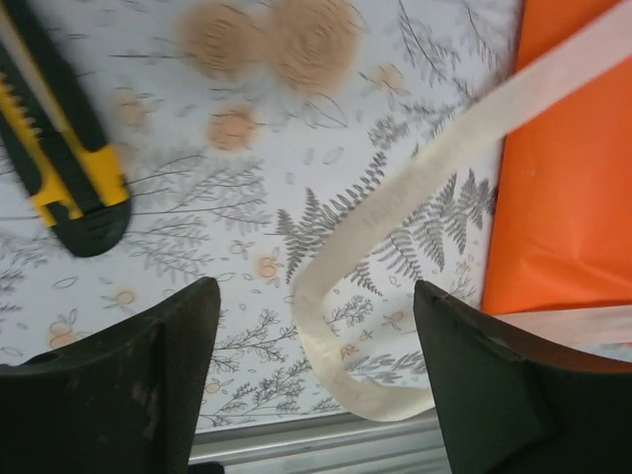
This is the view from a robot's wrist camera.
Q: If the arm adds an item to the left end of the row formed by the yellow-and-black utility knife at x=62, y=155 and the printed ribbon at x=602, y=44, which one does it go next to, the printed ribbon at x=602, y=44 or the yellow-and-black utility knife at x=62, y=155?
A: The yellow-and-black utility knife
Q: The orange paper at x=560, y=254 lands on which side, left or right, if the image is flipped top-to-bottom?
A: Right
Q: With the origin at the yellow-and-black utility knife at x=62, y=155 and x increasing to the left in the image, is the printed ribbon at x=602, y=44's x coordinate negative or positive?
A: Negative
